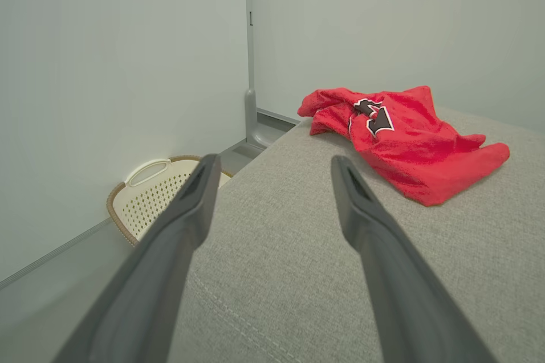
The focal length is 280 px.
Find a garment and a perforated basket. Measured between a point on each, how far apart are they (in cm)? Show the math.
Garment: pixel (430, 161), depth: about 31.2 cm
Perforated basket: pixel (139, 199), depth: about 63.8 cm
Difference across the image: about 48.8 cm
Depth difference = 63.8 - 31.2 = 32.6 cm
Straight-line distance = sqrt(difference across the image^2 + depth difference^2) = sqrt(48.8^2 + 32.6^2) = 58.7 cm
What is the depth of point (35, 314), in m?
0.490
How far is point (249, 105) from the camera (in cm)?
85.7
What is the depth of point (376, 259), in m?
0.068
